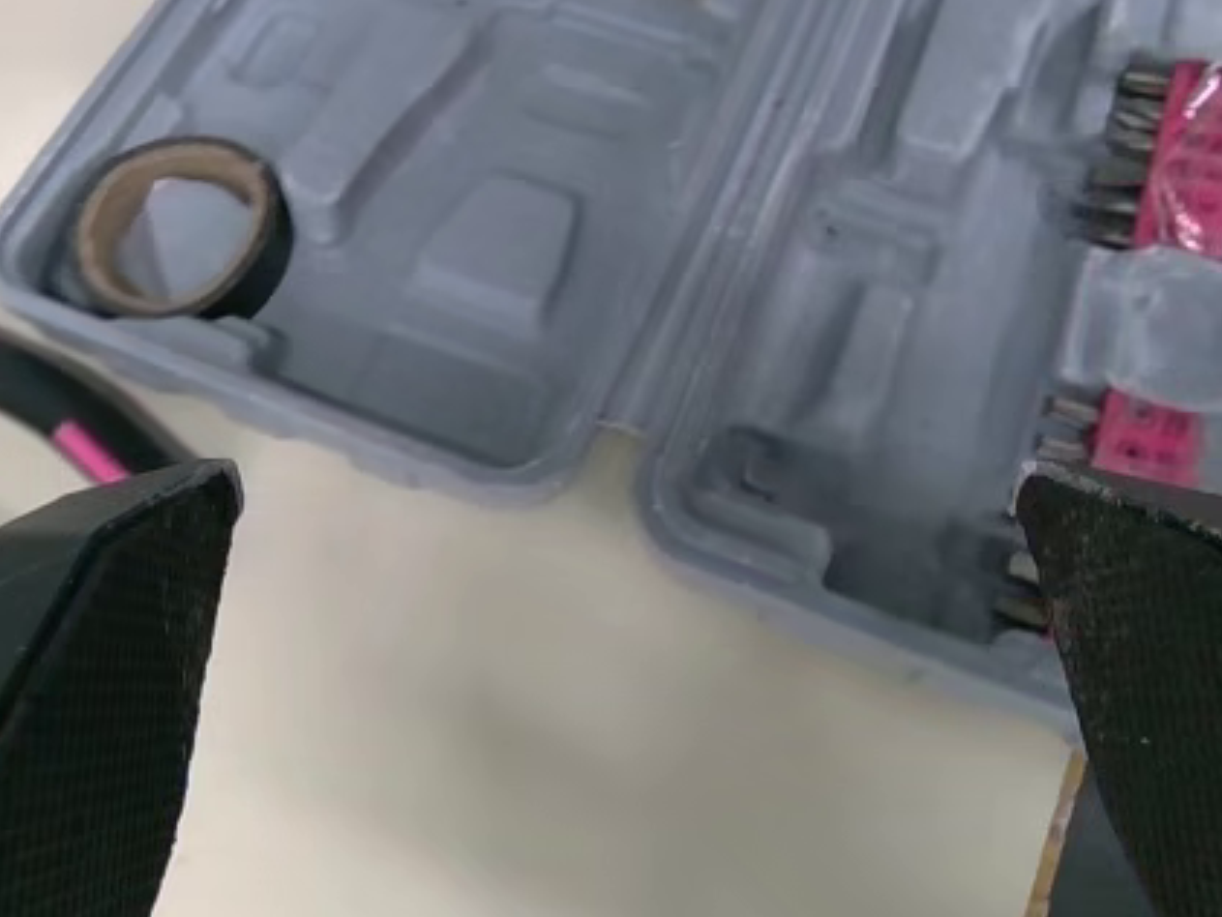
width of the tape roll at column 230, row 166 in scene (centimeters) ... 4.1
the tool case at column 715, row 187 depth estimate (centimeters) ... 20.9
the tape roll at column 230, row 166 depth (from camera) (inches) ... 8.7
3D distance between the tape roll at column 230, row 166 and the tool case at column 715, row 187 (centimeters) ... 9.4
